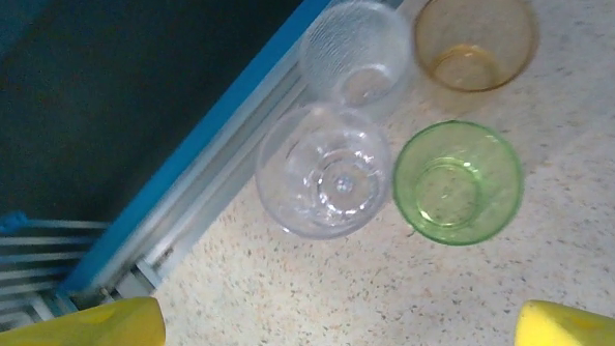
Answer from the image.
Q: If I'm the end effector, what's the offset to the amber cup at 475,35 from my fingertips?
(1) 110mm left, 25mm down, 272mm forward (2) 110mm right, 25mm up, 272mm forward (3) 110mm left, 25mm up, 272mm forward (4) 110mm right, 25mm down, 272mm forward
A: (2) 110mm right, 25mm up, 272mm forward
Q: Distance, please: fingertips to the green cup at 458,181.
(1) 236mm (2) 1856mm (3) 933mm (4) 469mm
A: (1) 236mm
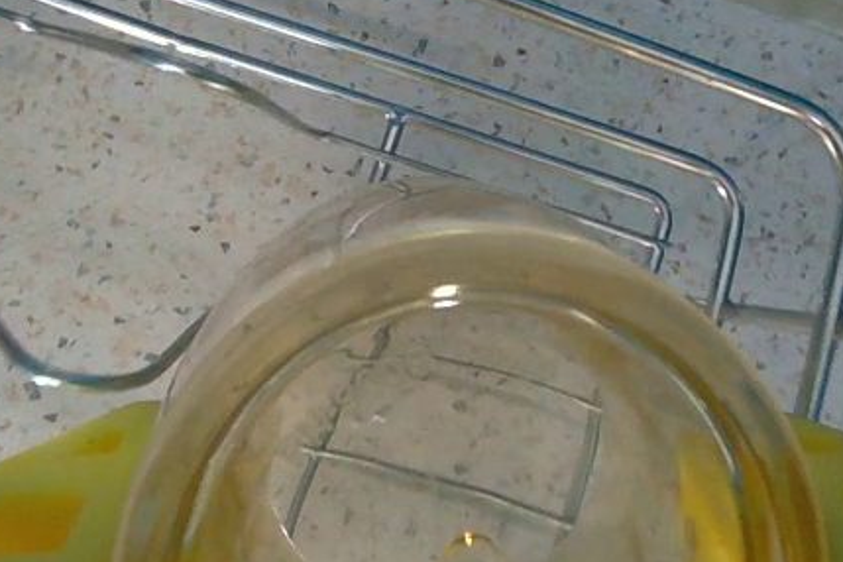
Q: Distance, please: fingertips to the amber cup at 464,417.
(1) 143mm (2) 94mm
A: (2) 94mm
